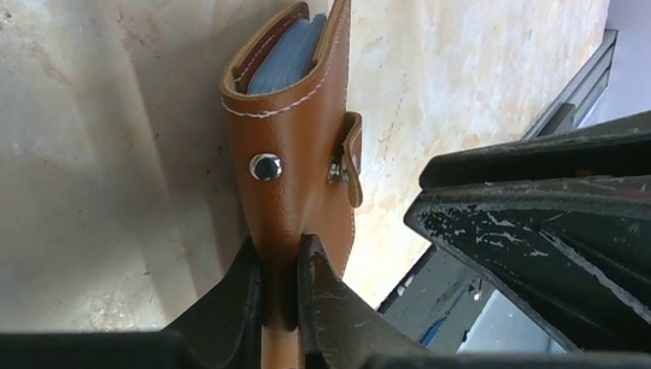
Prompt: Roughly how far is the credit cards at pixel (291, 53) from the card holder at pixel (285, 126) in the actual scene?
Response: I'd say 3 cm.

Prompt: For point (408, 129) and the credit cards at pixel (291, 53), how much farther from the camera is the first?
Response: Approximately 13 cm.

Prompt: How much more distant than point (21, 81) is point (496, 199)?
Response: Roughly 4 cm.

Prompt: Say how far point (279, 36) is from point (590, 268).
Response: 10 cm or so.

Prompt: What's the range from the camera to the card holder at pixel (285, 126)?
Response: I'd say 11 cm.

